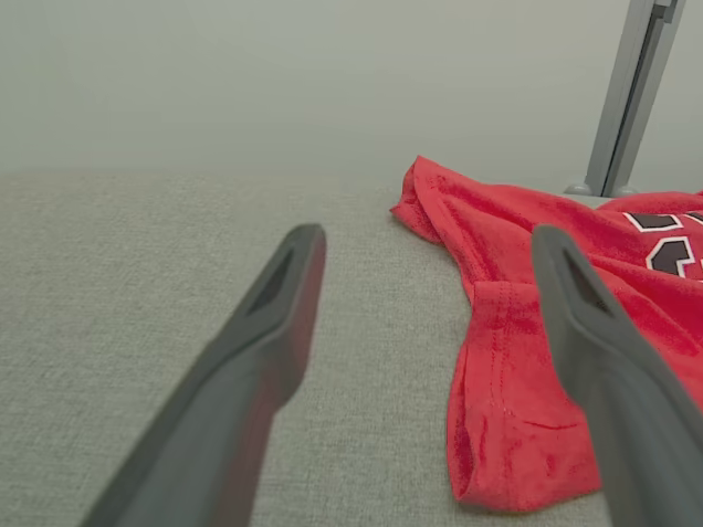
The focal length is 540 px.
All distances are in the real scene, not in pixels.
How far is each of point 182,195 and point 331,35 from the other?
33.5cm

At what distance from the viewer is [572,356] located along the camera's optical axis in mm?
79

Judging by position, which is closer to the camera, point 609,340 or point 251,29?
point 609,340

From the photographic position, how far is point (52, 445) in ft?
0.80

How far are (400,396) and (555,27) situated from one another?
1.766 ft

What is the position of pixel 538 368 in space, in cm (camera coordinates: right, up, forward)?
(8.7, -4.9, 24.8)

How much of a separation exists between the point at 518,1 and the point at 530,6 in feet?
0.05

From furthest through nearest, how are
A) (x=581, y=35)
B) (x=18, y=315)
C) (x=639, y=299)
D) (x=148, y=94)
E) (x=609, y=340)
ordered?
(x=148, y=94)
(x=581, y=35)
(x=18, y=315)
(x=639, y=299)
(x=609, y=340)

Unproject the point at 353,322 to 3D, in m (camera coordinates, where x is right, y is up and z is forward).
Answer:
(0.001, -0.031, 0.294)

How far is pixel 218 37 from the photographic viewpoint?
67.7cm

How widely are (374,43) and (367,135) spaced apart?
0.12m

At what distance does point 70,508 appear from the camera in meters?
0.22

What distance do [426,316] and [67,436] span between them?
0.17m

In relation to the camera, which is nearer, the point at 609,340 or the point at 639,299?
the point at 609,340

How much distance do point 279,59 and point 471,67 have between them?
0.794 feet

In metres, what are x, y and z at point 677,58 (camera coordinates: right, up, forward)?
(0.403, 0.255, 0.600)

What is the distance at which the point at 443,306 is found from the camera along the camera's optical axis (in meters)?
0.30

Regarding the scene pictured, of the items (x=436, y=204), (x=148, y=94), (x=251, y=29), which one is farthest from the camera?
(x=148, y=94)

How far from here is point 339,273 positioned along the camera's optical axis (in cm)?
33.0

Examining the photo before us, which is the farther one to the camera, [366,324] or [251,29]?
[251,29]

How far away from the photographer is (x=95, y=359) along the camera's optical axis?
280 millimetres

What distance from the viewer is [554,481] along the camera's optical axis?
20.7 centimetres

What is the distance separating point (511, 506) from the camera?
8.03 inches
